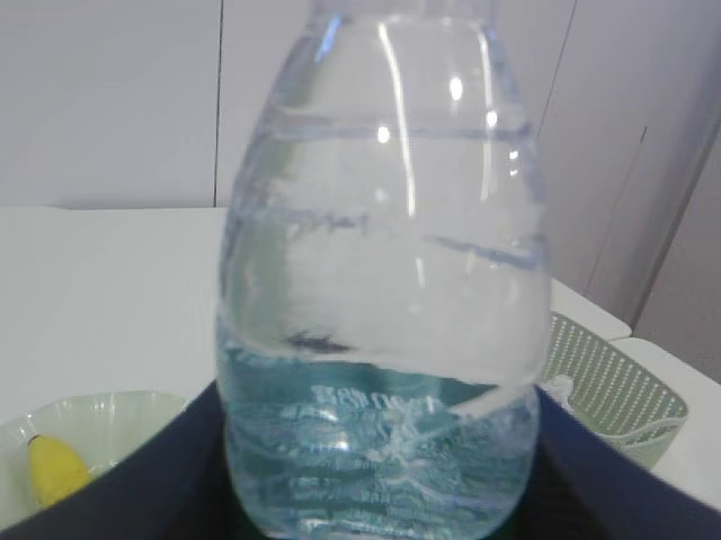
Query: Give an estimate of the distance between the surface at (593, 116) and the surface at (579, 433). (Unit: centimetres)
Result: 142.0 centimeters
Query: Depth reading at the surface at (584, 459), in centimetres?
Result: 7.9 centimeters
Query: Please identify which of the surface at (561, 469) and the surface at (210, 303) is nearest the camera.
Result: the surface at (561, 469)
Query: What is the depth value of the surface at (579, 433), in centimetres?
Result: 8.7 centimeters
Query: Which is at less depth: the surface at (593, 116) or the surface at (108, 521)?
Result: the surface at (108, 521)
Query: Estimate the camera's range to the surface at (620, 308). (Unit: centimetres)
Result: 173.6 centimeters
Query: The surface at (108, 521) and the surface at (210, 303): distance, in centimetres?
Result: 69.6 centimeters
